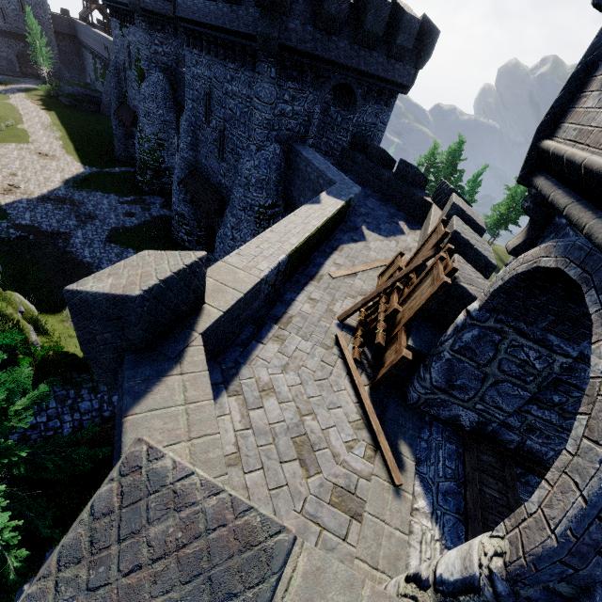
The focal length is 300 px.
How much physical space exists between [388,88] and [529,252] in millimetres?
18775

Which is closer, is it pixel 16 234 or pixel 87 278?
pixel 87 278

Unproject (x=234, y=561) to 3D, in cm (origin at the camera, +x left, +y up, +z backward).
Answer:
(42, -166, -193)

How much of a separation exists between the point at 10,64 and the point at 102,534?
279 ft

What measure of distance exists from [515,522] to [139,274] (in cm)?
440

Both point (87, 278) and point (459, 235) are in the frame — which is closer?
point (87, 278)

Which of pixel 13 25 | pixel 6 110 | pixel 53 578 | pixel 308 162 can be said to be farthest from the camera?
pixel 13 25

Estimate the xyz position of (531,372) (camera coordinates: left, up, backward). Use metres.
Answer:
(-3.38, -1.05, -4.40)

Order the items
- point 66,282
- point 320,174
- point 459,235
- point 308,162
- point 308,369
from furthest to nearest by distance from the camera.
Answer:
1. point 66,282
2. point 308,162
3. point 320,174
4. point 459,235
5. point 308,369

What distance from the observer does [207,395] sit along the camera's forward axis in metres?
3.74

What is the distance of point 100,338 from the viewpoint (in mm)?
4129

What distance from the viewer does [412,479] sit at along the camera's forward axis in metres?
4.55

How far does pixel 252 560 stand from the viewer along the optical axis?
193 centimetres

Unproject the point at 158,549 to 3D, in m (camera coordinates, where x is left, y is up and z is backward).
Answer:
(0.91, -1.60, -1.93)

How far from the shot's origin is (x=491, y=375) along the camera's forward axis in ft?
15.4

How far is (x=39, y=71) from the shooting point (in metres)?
56.5

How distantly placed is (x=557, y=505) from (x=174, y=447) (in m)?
3.20

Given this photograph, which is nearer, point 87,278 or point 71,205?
point 87,278

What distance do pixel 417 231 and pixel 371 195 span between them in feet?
13.1

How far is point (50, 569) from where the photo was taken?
6.08 ft

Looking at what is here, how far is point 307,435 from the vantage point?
4766 millimetres

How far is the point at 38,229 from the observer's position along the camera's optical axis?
2195cm

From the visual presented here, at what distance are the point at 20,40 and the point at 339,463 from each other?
84370 mm
